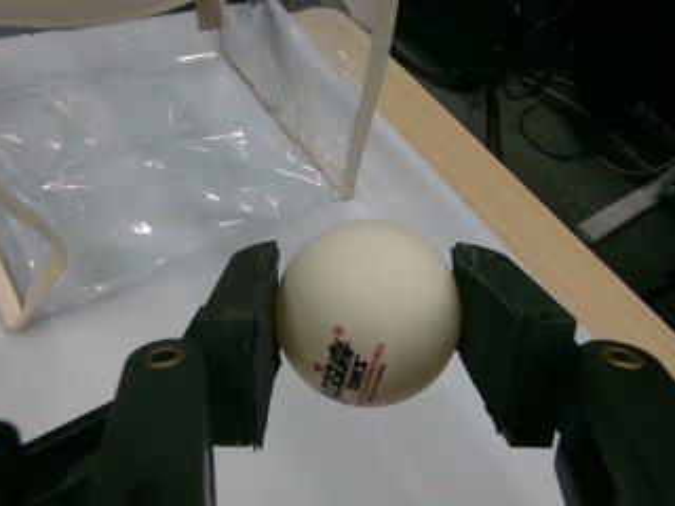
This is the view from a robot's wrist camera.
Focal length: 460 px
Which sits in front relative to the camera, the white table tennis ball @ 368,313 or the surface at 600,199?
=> The white table tennis ball @ 368,313
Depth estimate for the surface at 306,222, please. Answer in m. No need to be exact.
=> 0.34m
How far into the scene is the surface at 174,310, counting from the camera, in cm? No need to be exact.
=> 28cm
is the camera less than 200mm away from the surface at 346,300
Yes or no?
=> Yes
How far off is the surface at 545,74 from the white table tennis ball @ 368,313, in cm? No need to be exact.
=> 198cm
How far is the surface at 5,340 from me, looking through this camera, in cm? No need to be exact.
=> 25cm
